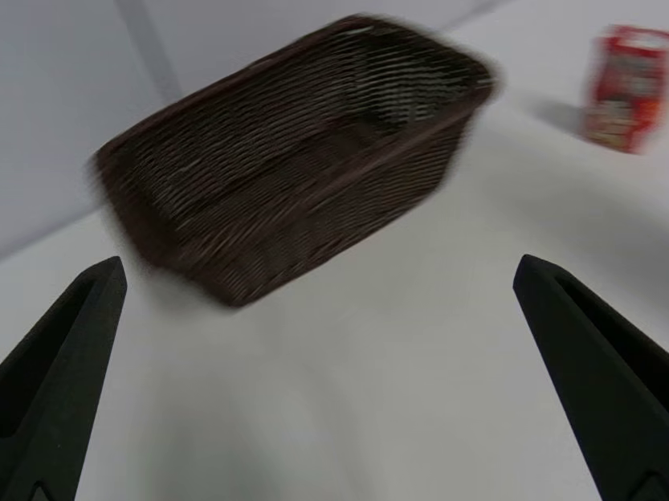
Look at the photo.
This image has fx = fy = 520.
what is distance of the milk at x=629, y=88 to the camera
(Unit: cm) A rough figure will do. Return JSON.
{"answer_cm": 39}
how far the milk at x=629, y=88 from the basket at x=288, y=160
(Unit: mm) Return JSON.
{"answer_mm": 294}
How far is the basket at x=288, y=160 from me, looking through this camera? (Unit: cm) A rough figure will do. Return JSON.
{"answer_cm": 53}
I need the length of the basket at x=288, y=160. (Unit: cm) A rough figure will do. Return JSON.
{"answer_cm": 29}
